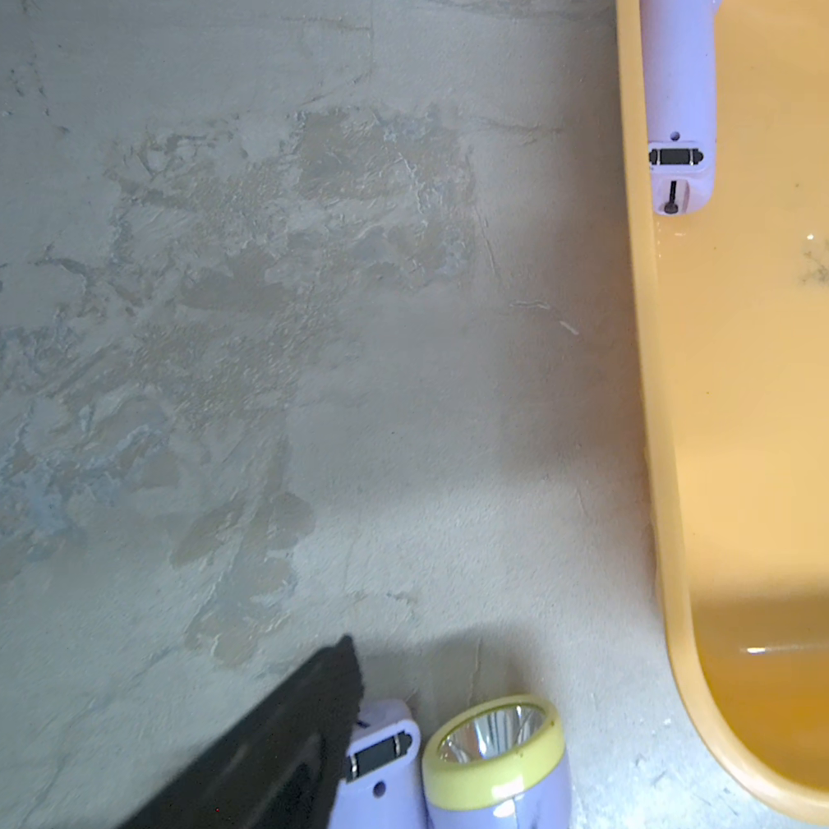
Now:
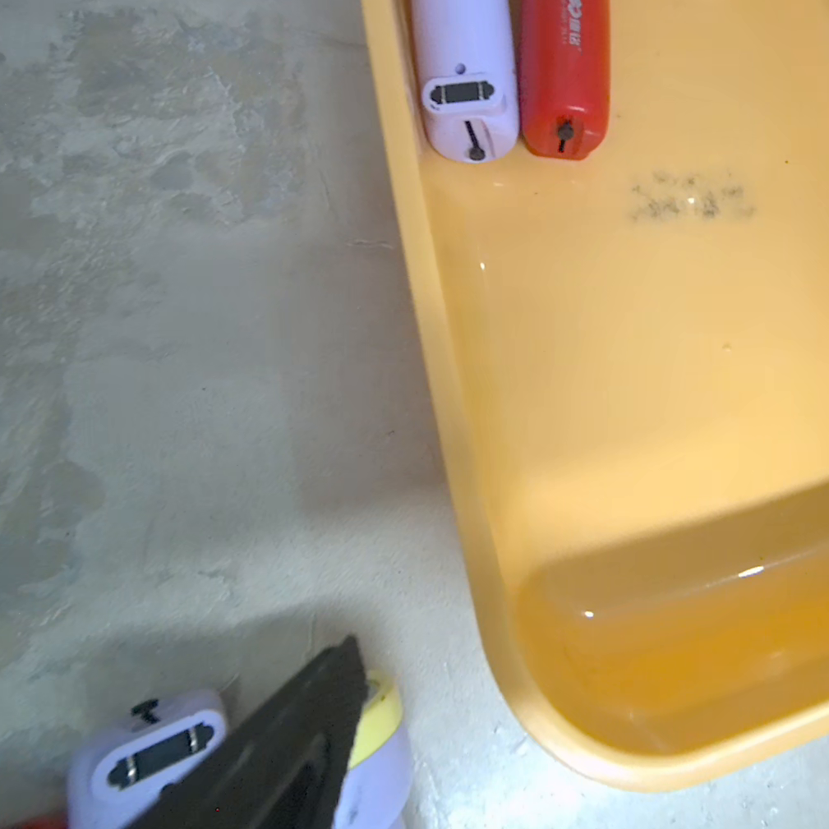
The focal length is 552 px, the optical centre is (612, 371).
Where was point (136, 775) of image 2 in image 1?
[357, 772]
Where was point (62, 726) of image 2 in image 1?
hidden
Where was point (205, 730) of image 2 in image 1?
[406, 738]
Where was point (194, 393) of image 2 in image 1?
[385, 436]
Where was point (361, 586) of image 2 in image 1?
[520, 615]
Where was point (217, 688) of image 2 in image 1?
[403, 699]
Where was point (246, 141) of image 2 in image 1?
[429, 216]
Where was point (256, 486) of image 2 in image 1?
[434, 520]
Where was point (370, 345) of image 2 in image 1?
[528, 396]
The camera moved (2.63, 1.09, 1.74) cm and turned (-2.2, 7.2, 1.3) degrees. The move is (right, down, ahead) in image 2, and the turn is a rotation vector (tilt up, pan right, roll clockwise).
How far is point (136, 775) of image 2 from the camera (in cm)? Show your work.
Same point in image 1: (357, 772)
Lens distortion: small, but non-square pixels can throw off triangulation
Depth by eye ≈ 13.7 cm
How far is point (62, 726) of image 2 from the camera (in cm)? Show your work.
Same point in image 1: hidden, so can't triangulate
Depth by eye ≈ 16.1 cm
